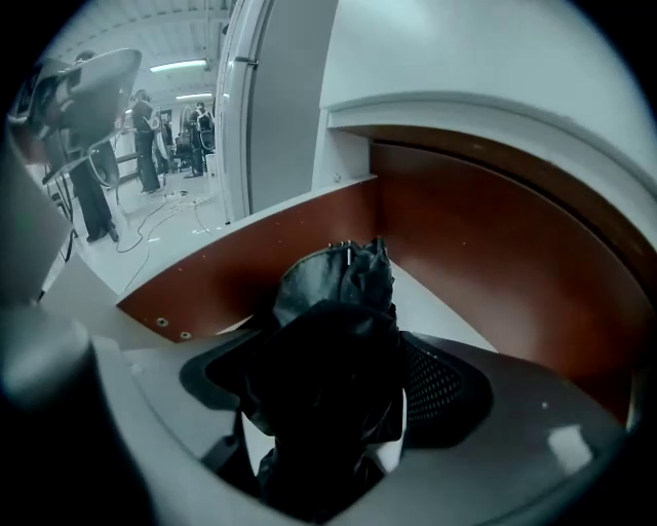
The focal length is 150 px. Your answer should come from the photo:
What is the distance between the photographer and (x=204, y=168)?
233.3cm

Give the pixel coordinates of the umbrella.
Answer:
(339, 277)

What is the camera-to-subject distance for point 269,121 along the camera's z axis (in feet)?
1.070

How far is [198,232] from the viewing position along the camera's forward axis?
77.3cm
